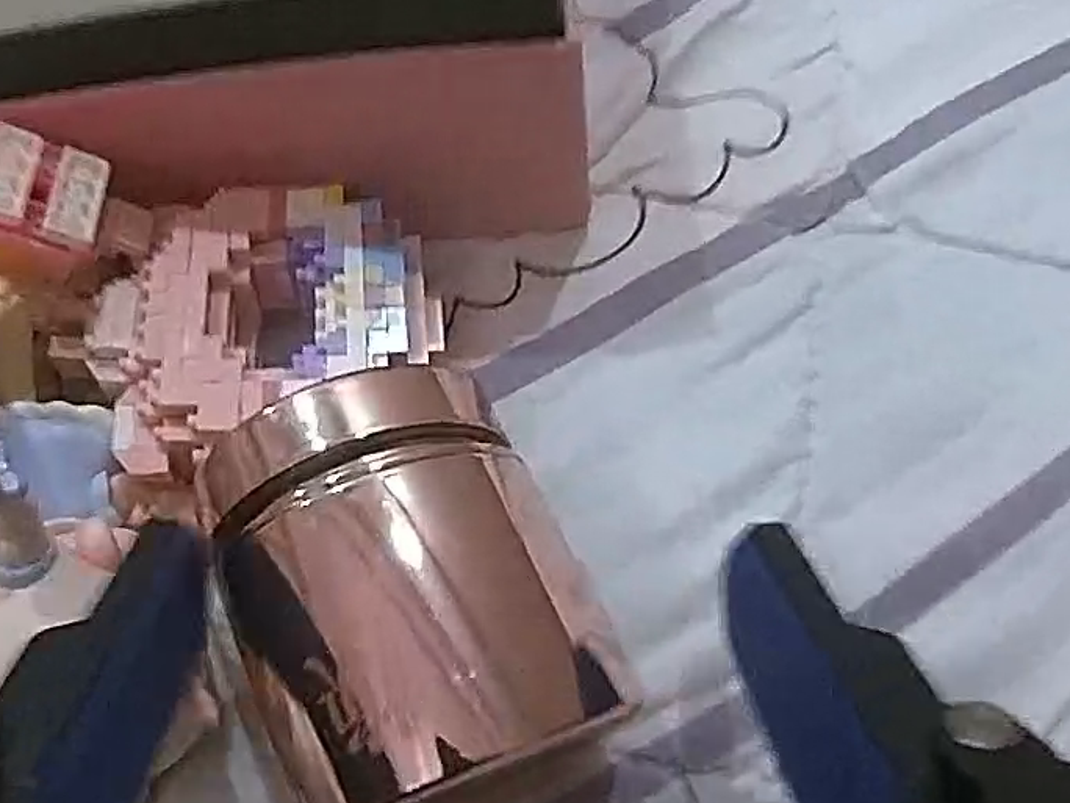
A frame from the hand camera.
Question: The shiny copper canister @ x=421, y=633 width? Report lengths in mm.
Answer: 42 mm wide.

